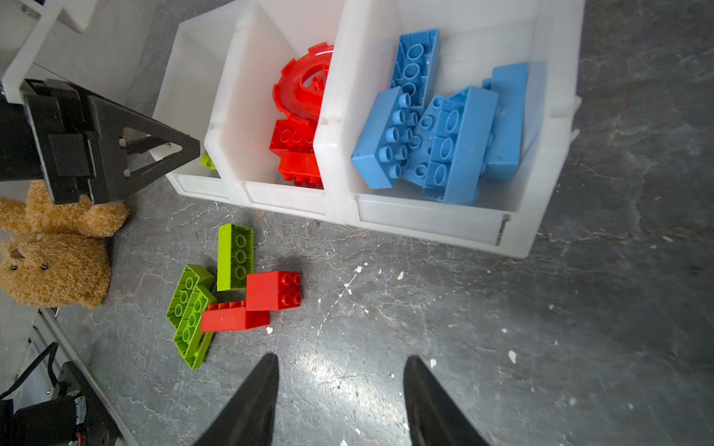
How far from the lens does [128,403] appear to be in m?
0.33

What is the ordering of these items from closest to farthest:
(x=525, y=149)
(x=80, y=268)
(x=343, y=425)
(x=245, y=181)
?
(x=525, y=149), (x=343, y=425), (x=245, y=181), (x=80, y=268)

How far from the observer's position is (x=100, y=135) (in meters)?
0.17

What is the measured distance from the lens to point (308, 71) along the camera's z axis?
0.24 metres

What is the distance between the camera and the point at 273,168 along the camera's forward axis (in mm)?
267

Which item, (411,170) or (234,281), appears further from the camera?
(234,281)

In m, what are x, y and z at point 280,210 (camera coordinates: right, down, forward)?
(-0.060, -0.011, 0.229)

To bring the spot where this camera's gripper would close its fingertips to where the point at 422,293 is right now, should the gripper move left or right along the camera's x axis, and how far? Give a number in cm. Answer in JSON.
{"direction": "right", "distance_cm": 5.8}

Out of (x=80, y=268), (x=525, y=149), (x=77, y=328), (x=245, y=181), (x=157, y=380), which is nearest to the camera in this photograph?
(x=525, y=149)

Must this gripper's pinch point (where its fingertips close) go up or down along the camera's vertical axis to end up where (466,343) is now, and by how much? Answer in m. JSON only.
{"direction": "down", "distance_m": 0.028}

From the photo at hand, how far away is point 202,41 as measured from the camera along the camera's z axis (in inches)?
11.24

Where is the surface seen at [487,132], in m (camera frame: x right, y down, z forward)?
(0.083, -0.050, 0.147)

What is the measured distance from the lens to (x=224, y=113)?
8.48 inches

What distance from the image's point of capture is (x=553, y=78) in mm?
110

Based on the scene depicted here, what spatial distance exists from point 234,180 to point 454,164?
0.19 meters

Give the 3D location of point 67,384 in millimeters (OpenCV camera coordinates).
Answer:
(-447, 241, 401)

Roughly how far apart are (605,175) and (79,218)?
629mm

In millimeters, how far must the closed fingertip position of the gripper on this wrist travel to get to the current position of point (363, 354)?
121

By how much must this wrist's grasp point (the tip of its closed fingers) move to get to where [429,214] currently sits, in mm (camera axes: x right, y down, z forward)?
(52, -56, 64)

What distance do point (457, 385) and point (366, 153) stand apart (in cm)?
16.0

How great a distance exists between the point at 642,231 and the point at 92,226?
2.026 feet

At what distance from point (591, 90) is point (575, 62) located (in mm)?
89

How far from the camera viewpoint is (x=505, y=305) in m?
0.17

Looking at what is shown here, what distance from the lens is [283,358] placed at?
0.24 metres

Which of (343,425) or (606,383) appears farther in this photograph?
(343,425)

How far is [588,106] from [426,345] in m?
0.19
